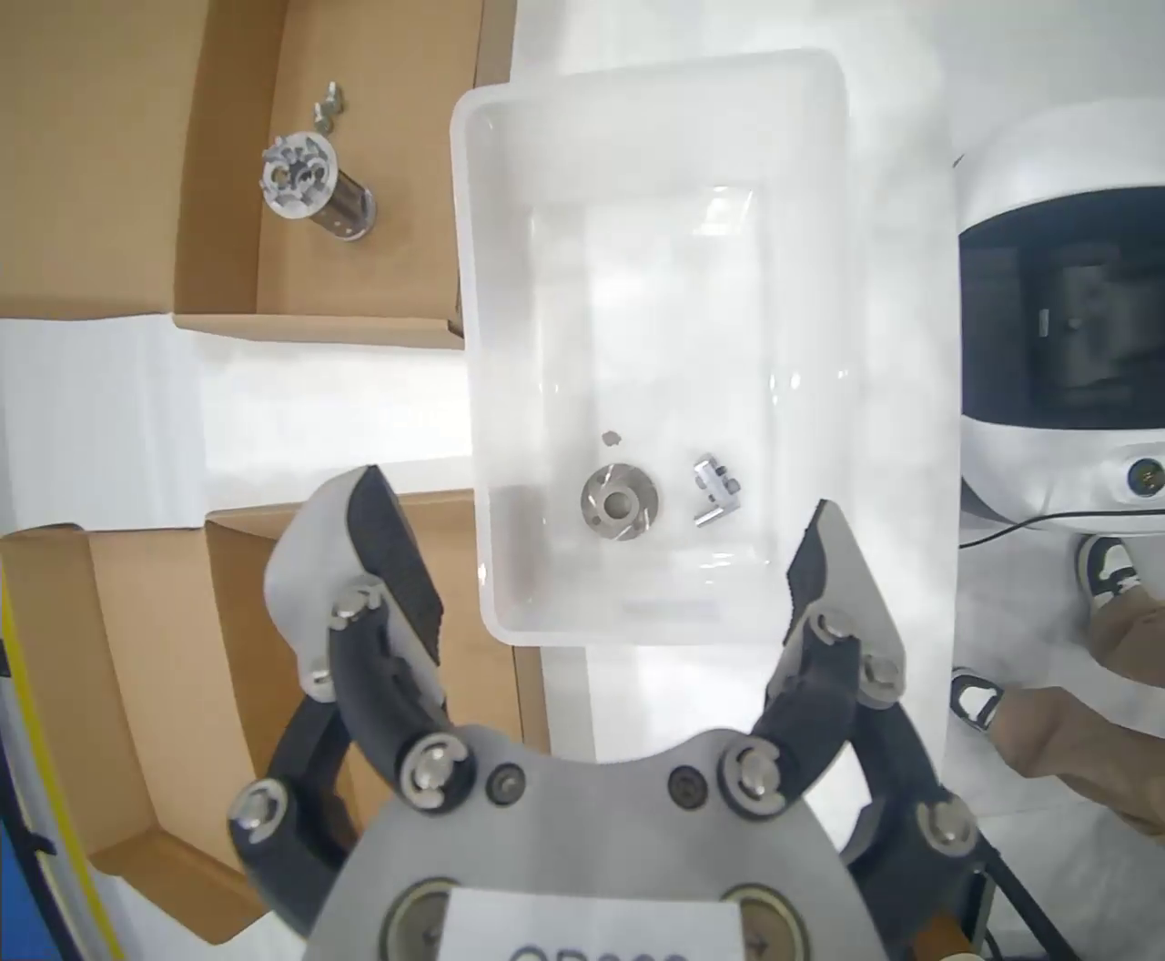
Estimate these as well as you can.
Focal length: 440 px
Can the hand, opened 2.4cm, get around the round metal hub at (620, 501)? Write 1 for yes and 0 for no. 0
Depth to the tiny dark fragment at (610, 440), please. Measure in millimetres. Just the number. 314
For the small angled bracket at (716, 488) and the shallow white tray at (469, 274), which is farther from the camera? small angled bracket
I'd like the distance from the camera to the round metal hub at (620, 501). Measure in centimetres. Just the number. 30.6
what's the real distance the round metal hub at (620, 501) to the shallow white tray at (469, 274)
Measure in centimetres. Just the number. 17.1
